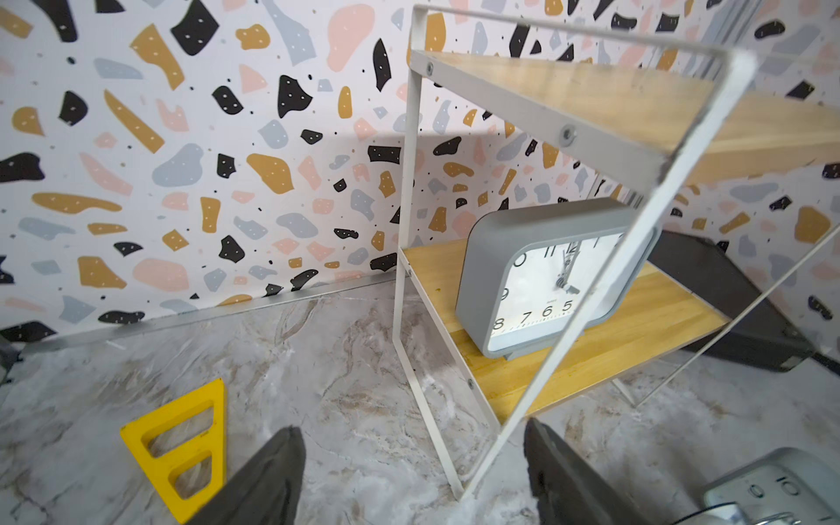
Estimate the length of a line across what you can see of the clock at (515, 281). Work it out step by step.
Physical size: about 11.6 cm
Edge pixels: (476, 344), (567, 201)
Size in pixels = sqrt((567 - 476)^2 + (344 - 201)^2) = 169 px
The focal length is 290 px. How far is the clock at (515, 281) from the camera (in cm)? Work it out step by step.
Depth = focal length * physical size / size in pixels = 290 * 11.6 / 169 = 19.9 cm
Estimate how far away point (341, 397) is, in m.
0.365
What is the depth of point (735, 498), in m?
0.293
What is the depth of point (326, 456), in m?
0.317
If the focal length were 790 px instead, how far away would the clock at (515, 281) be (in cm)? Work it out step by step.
Depth = focal length * physical size / size in pixels = 790 * 11.6 / 169 = 54.2 cm
